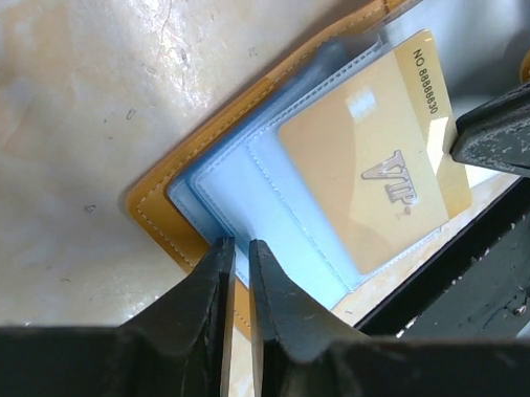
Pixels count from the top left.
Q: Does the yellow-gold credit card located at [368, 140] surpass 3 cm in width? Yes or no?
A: Yes.
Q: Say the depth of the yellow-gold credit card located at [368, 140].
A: Approx. 15.0 cm.
